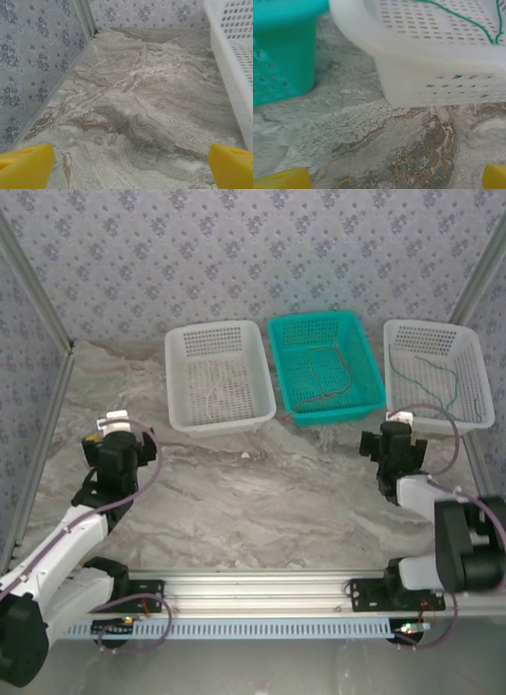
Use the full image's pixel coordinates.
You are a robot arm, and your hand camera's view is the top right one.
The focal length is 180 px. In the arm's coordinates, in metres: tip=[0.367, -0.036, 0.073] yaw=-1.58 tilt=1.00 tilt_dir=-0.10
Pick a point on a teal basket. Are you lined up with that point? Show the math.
Teal basket: at (281, 54)
Spot straight below the gripper: (387, 188)
Error right in the picture ≈ -0.067 m
Error up in the picture ≈ 0.060 m
Picture right, in the arm's axes = (cos(yaw), sin(yaw)) = (cos(-1.58), sin(-1.58)) = (-0.009, -1.000)
Picture up, in the arm's axes = (-sin(yaw), cos(yaw)) = (1.000, -0.009)
Move = error right * picture right + error up * picture up = -0.067 * (-0.009, -1.000) + 0.060 * (1.000, -0.009) = (0.061, 0.066) m
Goal = tip + move = (0.367, -0.036) + (0.061, 0.066) = (0.428, 0.030) m
Distance to move = sqrt(0.061^2 + 0.066^2) = 0.090 m
Lined up (within 0.02 m)? 0.090 >= 0.02, so no
